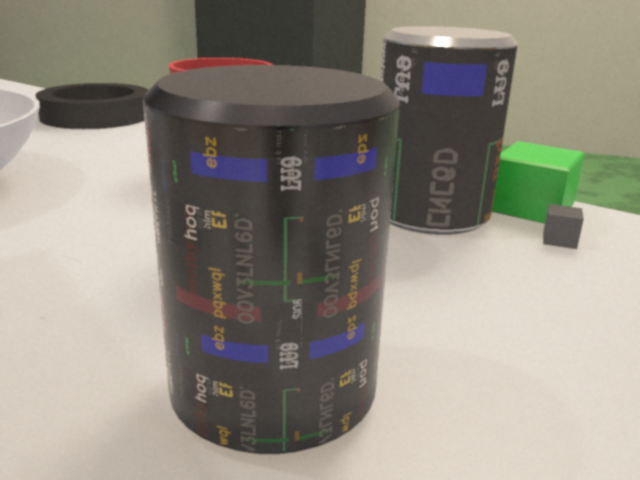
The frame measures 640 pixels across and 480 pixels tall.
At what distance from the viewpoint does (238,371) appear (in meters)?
0.176

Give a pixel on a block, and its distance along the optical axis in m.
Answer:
(536,180), 0.371 m

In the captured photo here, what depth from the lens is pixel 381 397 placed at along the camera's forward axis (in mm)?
220

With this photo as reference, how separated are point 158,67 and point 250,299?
353.2cm

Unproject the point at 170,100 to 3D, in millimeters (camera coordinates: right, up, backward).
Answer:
(-38, 36, -157)

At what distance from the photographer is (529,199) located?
0.377m

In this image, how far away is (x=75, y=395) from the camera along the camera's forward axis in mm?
216

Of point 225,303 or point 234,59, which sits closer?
point 225,303

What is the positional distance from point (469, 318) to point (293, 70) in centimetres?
13.9

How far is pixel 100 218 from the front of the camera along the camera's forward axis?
365mm

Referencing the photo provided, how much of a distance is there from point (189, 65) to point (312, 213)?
0.321 metres

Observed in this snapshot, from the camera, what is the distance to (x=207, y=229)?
16.0 cm

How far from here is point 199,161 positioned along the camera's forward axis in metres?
0.153

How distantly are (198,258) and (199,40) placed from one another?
3.085 m

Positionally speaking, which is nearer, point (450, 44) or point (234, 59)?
point (450, 44)

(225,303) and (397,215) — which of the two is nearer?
(225,303)

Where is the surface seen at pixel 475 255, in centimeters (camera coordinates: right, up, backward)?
(8.5, -0.8, -33.3)

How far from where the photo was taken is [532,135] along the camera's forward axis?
9.947 ft
